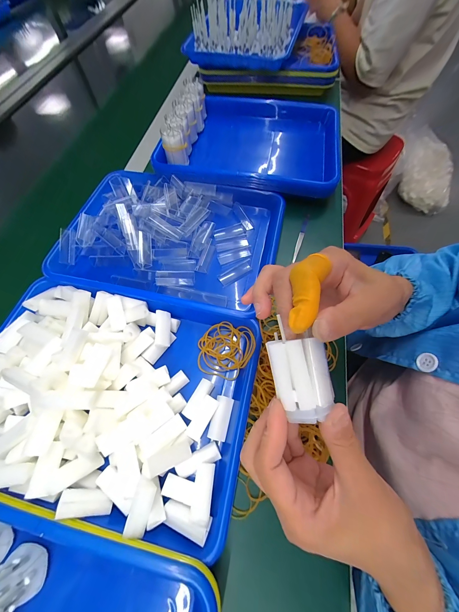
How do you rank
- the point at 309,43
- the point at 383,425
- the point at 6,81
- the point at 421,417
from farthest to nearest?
the point at 6,81, the point at 309,43, the point at 383,425, the point at 421,417

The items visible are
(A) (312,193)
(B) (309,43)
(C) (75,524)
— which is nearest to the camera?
(C) (75,524)

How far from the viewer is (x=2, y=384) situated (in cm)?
25.4

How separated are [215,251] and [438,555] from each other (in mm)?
388

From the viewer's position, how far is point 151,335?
0.30 m

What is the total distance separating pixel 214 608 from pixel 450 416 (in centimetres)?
24.8

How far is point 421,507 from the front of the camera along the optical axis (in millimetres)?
201

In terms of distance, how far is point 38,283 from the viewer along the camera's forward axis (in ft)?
1.08

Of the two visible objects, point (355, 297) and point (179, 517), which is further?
point (179, 517)

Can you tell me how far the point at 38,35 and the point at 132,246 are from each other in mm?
2025

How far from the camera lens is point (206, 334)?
1.010 ft

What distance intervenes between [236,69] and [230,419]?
30.50 inches

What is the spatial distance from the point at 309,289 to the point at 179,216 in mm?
307

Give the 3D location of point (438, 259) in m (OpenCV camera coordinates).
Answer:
(0.268, -0.060, 0.296)

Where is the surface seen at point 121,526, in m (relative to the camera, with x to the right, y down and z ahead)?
(-0.100, 0.206, 0.214)

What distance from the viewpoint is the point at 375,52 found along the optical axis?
0.62 meters

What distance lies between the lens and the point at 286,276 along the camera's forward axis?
0.552 feet

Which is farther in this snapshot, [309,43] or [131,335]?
[309,43]

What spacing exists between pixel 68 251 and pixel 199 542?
0.41 metres

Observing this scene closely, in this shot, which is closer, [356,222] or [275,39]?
[275,39]

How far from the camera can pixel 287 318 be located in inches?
6.51

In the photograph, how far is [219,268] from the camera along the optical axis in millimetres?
358

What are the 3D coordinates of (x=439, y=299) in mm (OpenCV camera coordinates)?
(234, -7, 256)
